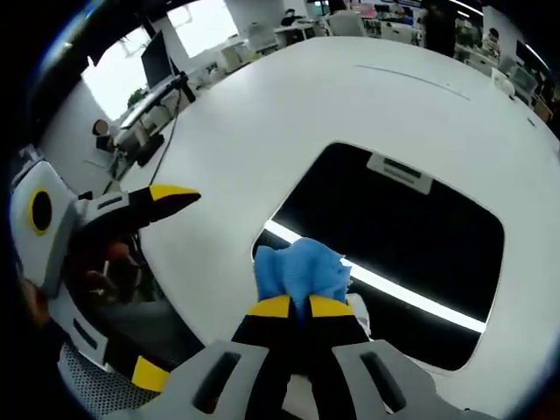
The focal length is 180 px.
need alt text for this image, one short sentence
A robot-style gripper holds a blue cloth at a shiny black panel on a white table in an office.
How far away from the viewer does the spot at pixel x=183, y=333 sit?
Around 0.14 m.
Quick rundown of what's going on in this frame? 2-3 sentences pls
A gripper with yellow-tipped fingers is holding a bunched blue cloth over a glossy black panel on a white table. A second gripper with yellow tips is open on the left. Behind the table is an office with desks, chairs and a few people.
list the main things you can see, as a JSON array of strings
["white table", "glossy black panel", "blue cloth", "gripper with yellow fingertips holding the cloth", "second gripper on the left", "monitor", "office chairs", "people in the background", "windows"]
